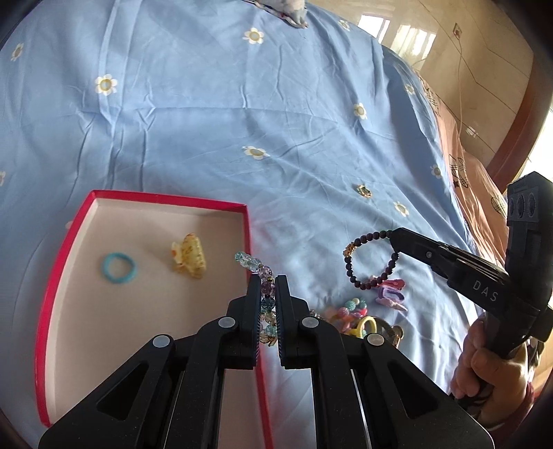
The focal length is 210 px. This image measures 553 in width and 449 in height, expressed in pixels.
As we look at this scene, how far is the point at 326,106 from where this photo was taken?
0.44m

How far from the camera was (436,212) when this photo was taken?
476mm

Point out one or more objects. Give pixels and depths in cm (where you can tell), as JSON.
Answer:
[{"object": "crystal bead bracelet", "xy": [254, 264]}, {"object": "red box", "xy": [151, 200], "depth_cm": 23.4}, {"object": "blue ring", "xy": [118, 268]}]

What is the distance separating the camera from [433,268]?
4.78 inches

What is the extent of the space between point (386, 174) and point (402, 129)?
7.76 inches

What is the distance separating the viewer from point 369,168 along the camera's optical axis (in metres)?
0.47

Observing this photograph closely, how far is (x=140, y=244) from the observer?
0.21m

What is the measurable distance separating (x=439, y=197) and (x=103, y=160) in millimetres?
847

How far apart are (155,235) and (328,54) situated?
0.56m

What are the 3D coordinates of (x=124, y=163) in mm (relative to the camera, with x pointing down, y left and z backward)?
(-103, 227, -276)

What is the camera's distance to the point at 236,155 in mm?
349

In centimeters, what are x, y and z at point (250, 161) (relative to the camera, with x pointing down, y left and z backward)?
(-10.9, 2.7, -34.5)

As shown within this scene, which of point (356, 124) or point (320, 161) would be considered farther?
point (356, 124)

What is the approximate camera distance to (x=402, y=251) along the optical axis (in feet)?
0.49

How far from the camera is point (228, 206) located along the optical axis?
26.0cm

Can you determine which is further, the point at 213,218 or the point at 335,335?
the point at 213,218

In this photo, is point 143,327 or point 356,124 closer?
point 143,327
